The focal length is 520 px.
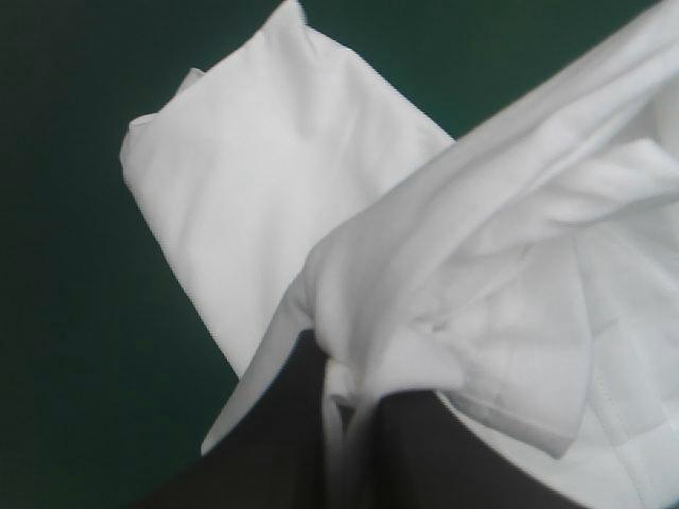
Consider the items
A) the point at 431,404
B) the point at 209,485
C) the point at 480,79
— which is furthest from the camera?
the point at 480,79

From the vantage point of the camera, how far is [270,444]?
0.244 feet

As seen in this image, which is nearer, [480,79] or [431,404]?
[431,404]

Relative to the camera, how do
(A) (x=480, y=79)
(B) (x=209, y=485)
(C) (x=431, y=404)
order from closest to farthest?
(B) (x=209, y=485) < (C) (x=431, y=404) < (A) (x=480, y=79)

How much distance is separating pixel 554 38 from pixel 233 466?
0.987ft

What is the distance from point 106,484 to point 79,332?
0.321ft

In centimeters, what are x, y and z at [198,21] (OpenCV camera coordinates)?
(-10.8, -16.1, 40.8)

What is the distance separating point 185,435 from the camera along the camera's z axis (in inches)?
11.97

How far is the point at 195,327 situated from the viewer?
1.051ft

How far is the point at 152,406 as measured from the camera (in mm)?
315

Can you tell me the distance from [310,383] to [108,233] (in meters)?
0.317

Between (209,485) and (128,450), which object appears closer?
(209,485)

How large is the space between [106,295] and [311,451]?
0.317 meters

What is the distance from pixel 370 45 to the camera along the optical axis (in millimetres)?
344

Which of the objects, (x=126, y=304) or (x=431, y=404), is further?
(x=126, y=304)

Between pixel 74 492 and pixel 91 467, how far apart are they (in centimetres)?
1.9

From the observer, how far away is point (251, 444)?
0.244 ft

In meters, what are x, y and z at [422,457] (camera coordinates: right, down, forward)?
(0.011, 0.030, 0.070)

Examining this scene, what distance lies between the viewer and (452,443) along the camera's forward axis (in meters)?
0.074

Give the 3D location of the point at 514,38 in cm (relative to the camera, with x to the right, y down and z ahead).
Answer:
(10.2, -11.2, 30.8)

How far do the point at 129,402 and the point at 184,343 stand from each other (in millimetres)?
49

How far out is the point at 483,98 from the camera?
303 mm

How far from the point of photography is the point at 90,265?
0.366 metres
